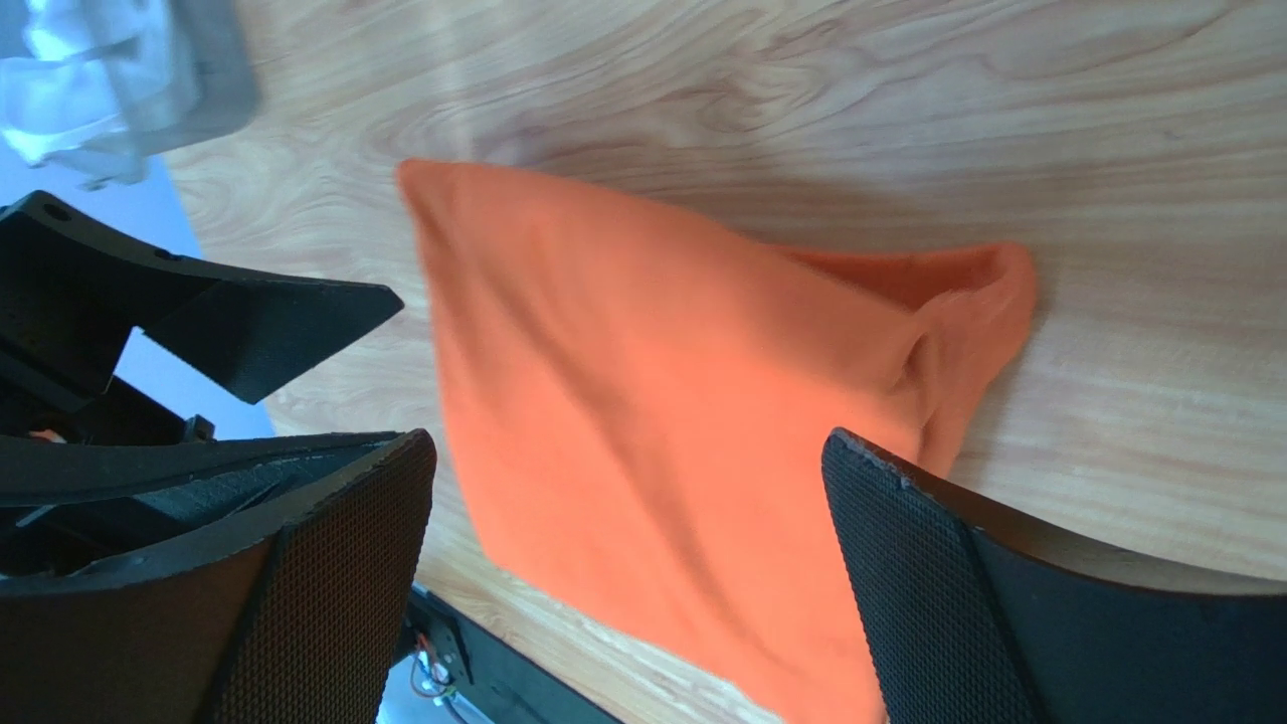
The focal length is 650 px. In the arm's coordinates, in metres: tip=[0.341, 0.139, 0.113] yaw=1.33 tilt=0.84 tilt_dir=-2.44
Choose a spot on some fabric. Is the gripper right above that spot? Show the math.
Fabric: at (704, 400)
Going straight down, the gripper lands at: (764, 359)
Gap right in the picture: about -0.024 m
Gap up in the picture: about -0.023 m
Picture right, in the arm's axes = (cos(yaw), sin(yaw)) = (cos(1.33), sin(1.33)) = (0.238, 0.971)
Picture up, in the arm's axes = (-sin(yaw), cos(yaw)) = (-0.971, 0.238)
Move = gap right * picture right + gap up * picture up = -0.024 * (0.238, 0.971) + (-0.023) * (-0.971, 0.238) = (0.017, -0.029) m
Target = tip + move = (0.341, 0.139) + (0.017, -0.029) = (0.358, 0.110) m
Length of the move = sqrt(0.017^2 + (-0.029)^2) = 0.034 m
Lined up (within 0.02 m)? 0.034 >= 0.02, so no
